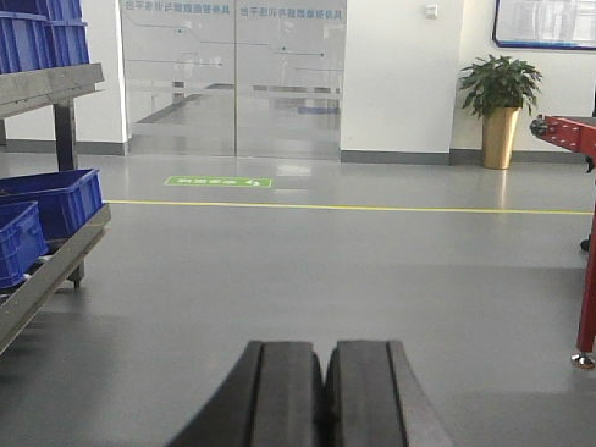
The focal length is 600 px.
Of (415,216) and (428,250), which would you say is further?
(415,216)

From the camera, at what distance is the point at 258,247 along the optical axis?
9.618 ft

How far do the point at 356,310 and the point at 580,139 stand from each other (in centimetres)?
99.5

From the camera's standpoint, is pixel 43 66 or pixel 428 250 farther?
pixel 428 250

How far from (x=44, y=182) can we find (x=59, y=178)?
52 mm

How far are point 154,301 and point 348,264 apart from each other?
895mm

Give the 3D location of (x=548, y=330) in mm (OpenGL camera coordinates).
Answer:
(914, -389, -2168)

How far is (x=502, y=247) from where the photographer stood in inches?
118.85

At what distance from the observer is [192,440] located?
86 mm

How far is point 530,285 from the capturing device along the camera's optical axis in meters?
2.57

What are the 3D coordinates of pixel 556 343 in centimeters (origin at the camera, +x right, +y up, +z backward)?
(90.1, -41.9, -207.8)

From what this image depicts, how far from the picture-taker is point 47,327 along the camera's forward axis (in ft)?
6.93

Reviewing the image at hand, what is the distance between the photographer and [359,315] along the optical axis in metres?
2.24

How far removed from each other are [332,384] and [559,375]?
200.9 cm

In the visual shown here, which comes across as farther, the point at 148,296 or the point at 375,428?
the point at 148,296

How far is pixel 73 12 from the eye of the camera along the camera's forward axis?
6.631 feet

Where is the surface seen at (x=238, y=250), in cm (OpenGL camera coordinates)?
(-28.3, -13.2, -288.7)

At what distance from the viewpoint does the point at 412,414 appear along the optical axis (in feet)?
0.30

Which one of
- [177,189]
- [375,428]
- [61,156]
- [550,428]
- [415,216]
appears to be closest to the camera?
[375,428]

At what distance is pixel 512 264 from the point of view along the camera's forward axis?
2790 mm

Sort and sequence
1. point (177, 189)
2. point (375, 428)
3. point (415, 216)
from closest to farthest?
point (375, 428)
point (415, 216)
point (177, 189)

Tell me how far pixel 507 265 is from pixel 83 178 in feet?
6.17

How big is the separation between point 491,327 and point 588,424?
0.57m
